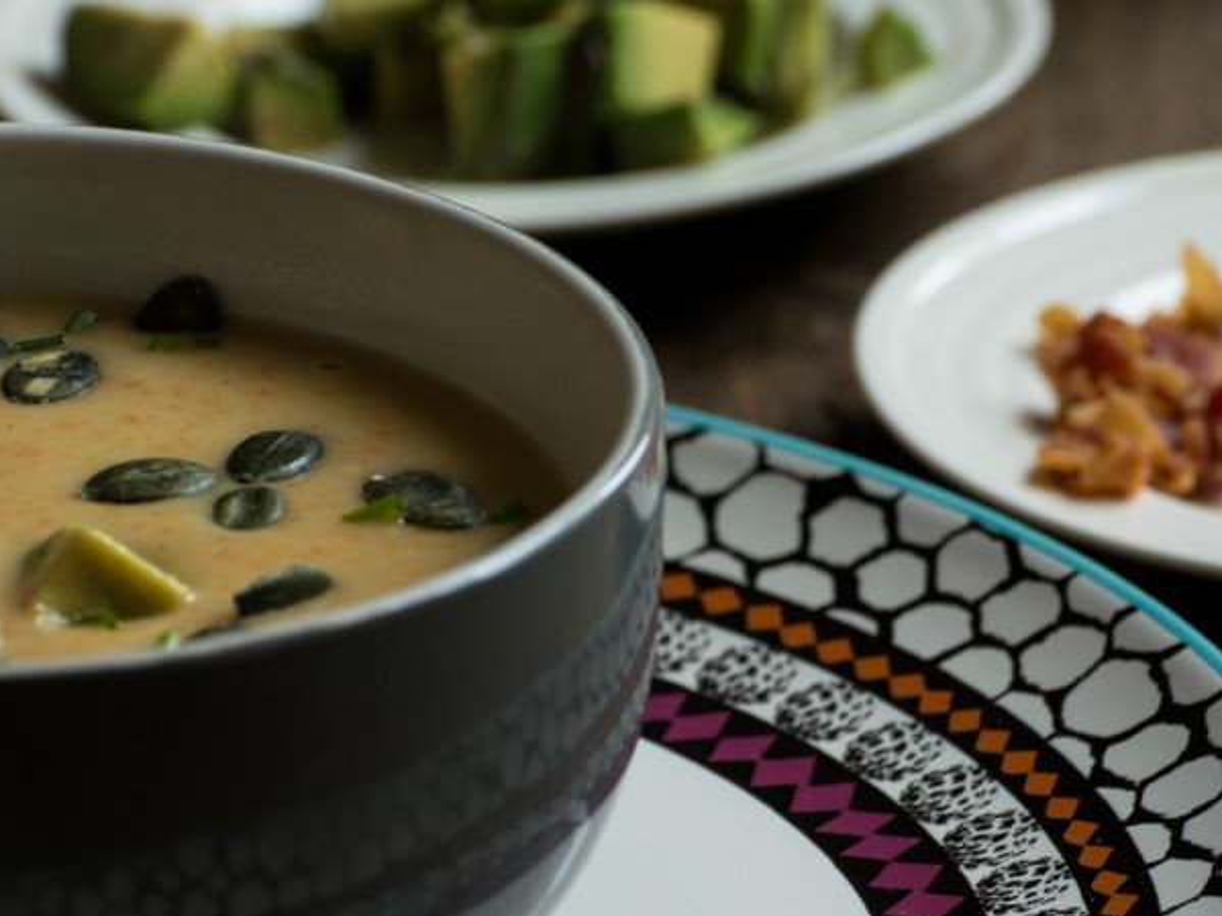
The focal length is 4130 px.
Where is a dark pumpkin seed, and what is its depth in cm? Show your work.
Position in the image: (147, 482)
Edge pixels: (82, 488), (217, 474)
Span in pixels = √((217 - 82)² + (488 - 474)²) = 136 px
Real span ≈ 1.4 cm
Depth = focal length · real span / span in pixels = 4130 · 1.4 / 136 = 42.5 cm
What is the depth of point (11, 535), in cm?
40.6
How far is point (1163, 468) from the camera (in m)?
0.57
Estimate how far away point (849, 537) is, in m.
0.50
